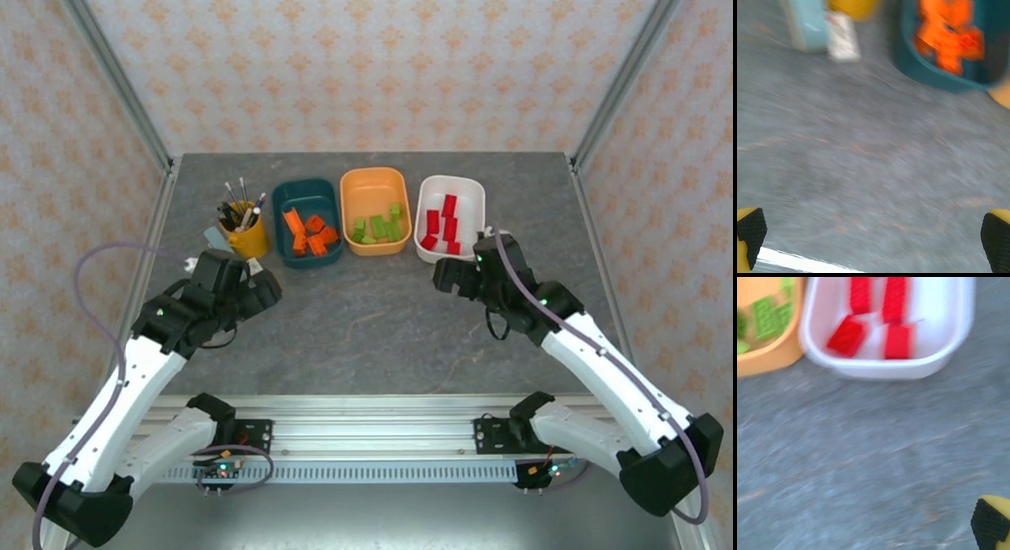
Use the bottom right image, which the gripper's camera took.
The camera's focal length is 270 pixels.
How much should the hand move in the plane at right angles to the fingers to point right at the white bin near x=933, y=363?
Right 0.084 meters, up 0.003 meters.
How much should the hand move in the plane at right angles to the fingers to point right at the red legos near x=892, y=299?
Right 0.061 meters, up 0.052 meters.
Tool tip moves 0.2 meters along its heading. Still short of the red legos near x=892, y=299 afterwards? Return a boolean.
True
